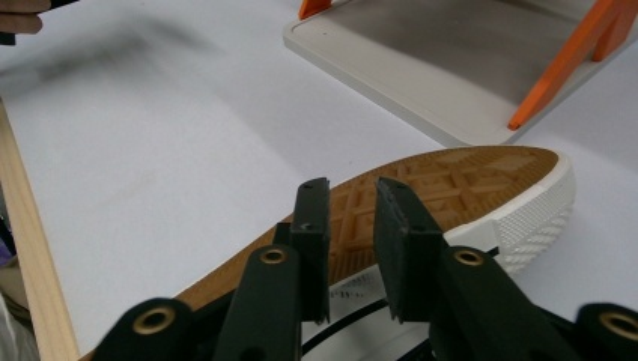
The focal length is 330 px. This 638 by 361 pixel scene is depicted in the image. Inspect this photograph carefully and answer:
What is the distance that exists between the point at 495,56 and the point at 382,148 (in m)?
0.13

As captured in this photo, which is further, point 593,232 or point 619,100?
point 619,100

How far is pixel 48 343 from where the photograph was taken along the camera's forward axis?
0.547 ft

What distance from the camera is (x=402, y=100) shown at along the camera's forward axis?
0.24m

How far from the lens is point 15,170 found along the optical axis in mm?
256

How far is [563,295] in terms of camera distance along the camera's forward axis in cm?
15.7

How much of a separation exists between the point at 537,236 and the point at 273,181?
0.15 m

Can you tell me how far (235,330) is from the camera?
0.05 metres

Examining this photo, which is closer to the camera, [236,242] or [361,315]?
[361,315]

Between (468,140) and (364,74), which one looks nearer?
(468,140)

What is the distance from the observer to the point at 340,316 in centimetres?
9.0

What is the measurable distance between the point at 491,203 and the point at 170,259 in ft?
0.56

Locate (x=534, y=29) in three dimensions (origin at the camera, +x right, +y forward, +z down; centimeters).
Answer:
(19.0, 28.6, -13.3)

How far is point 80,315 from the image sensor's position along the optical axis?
175 millimetres

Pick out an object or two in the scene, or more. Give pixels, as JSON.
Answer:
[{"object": "sole", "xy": [452, 181]}]

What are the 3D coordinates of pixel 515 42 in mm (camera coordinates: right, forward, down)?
(167, 276, -117)

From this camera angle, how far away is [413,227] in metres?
0.07

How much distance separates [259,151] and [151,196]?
80mm
